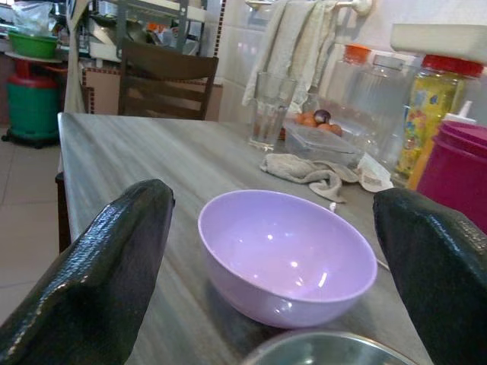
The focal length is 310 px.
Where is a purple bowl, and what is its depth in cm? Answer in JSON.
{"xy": [285, 255], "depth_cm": 27.8}
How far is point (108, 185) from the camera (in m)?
0.370
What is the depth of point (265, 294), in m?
0.182
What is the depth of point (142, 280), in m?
0.076
